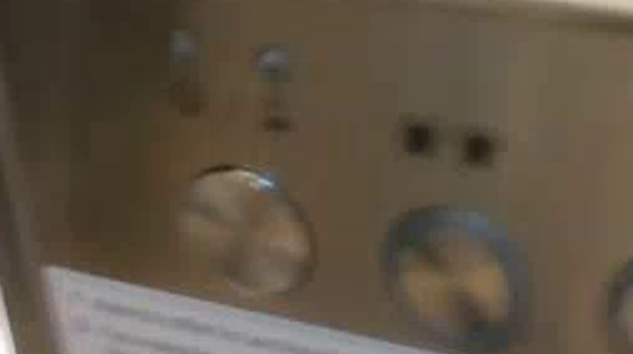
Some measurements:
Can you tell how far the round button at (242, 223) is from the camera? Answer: About 19.9 cm
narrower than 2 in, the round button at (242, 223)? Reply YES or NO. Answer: YES
